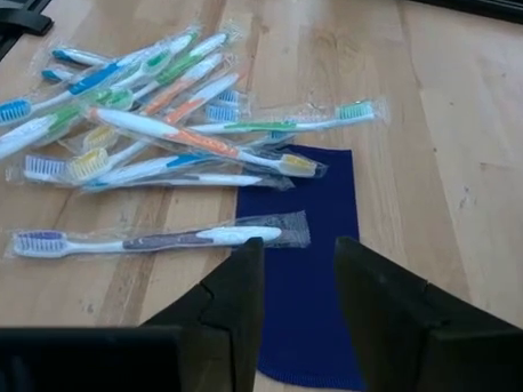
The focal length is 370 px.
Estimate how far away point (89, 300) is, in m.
0.230
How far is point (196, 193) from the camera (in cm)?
28.8
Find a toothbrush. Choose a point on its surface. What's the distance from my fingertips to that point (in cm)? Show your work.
Where the fingertips would meet: pixel (297, 251), depth ≈ 10.9 cm
Toothbrush: pixel (35, 244), depth ≈ 23.7 cm
Ahead = object depth − fingertip depth = 23.7 − 10.9 = 12.8 cm
Right of the fingertips ≈ -15.6 cm
Down from the fingertips ≈ 1.8 cm
Total distance = √(ahead² + right² + down²) = √(12.8² + (-15.6)² + 1.8²) = 20.3 cm
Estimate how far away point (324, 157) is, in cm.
33.0
